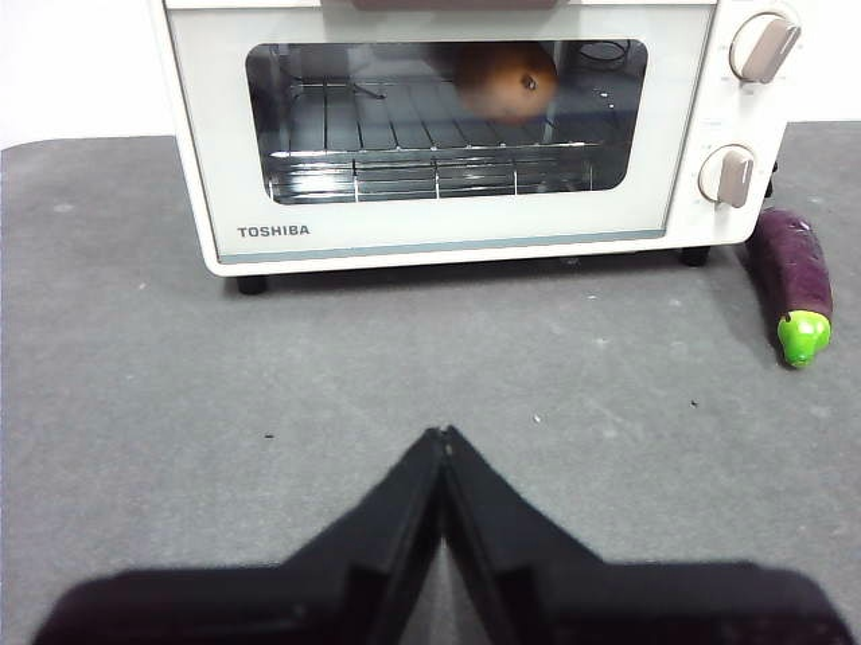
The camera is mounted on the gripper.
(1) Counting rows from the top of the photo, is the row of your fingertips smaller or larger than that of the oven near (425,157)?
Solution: The row number is larger for the fingertips.
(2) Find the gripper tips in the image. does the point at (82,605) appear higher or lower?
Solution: The point at (82,605) is lower in the image.
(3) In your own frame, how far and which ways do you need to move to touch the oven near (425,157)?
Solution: The three-part move needed to put the fingertips on the oven near (425,157) is 10 millimetres to the left, 37 millimetres up and 266 millimetres forward.
